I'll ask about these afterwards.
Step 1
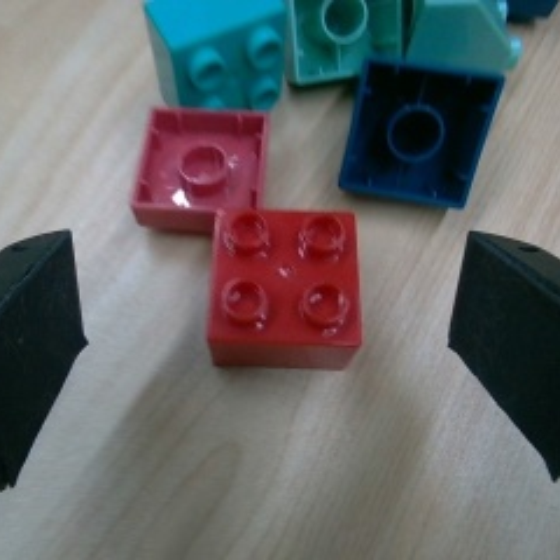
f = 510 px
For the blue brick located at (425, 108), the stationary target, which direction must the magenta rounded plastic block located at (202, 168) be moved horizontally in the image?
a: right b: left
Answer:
a
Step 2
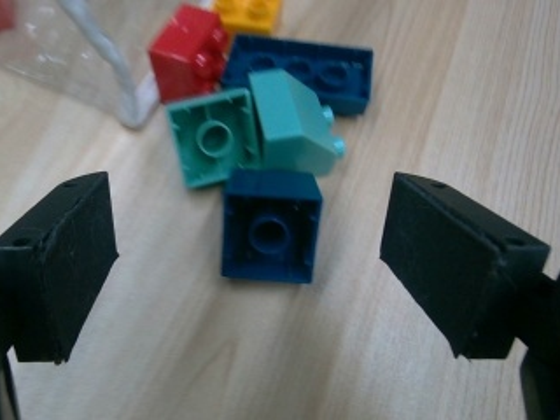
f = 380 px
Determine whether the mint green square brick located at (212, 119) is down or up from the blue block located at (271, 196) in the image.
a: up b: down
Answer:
a
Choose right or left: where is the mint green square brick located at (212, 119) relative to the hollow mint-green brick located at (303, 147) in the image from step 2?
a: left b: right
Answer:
a
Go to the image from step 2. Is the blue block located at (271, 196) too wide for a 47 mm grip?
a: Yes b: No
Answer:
b
